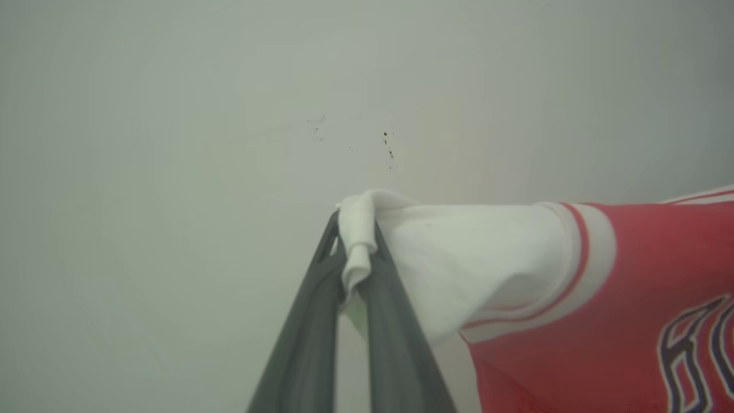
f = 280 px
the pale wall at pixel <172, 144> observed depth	0.386 m
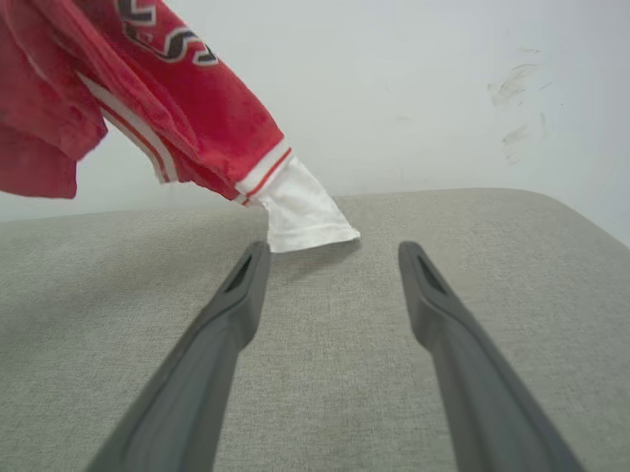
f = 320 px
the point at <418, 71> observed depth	0.523 m
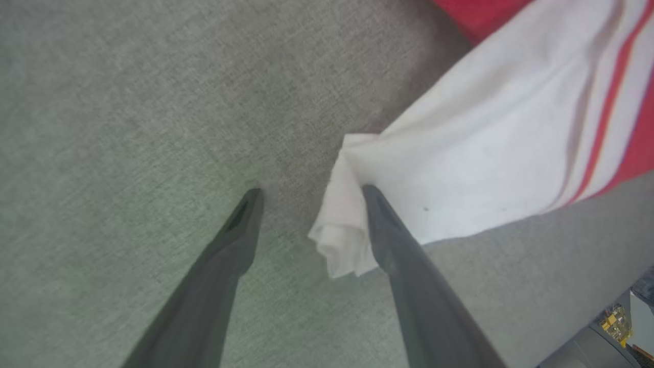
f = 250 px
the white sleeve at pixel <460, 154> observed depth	0.107 m
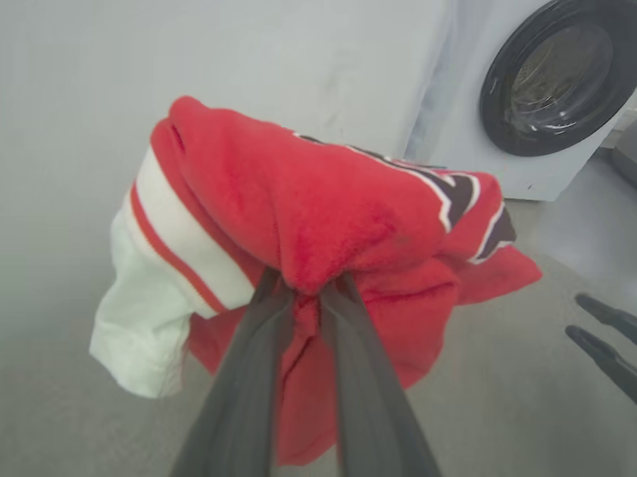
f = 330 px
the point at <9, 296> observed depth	0.400 m
